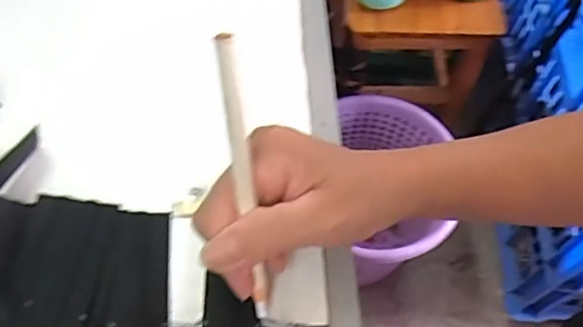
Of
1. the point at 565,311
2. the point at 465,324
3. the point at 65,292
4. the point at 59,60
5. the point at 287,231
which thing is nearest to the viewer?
the point at 287,231

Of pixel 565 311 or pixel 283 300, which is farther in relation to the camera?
pixel 565 311

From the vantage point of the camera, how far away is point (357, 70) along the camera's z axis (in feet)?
3.022

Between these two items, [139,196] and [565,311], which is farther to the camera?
[565,311]

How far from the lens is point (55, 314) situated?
0.301 m

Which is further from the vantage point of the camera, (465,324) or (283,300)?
(465,324)

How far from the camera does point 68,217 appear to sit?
331 mm

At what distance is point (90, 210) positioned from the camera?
0.335m

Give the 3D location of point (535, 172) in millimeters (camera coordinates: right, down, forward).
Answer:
(149, 6, 358)

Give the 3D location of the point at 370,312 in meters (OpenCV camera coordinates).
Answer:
(0.140, 0.266, 1.047)

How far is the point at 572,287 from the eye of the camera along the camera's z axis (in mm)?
820

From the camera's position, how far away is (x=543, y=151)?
360 millimetres

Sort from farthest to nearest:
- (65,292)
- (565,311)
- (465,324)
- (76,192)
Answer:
(465,324), (565,311), (76,192), (65,292)

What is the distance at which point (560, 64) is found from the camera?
84.9 cm

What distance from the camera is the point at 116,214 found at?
337mm

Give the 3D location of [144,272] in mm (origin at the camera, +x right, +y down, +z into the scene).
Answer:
(-81, 60, 325)

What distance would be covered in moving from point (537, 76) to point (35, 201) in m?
0.803

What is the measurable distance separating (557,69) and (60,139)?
2.410 feet

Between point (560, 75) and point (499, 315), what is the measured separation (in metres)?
0.447

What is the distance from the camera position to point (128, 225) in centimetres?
33.6

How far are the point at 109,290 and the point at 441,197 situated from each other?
0.619 ft

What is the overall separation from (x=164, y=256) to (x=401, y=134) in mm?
708

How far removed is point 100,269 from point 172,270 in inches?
1.52
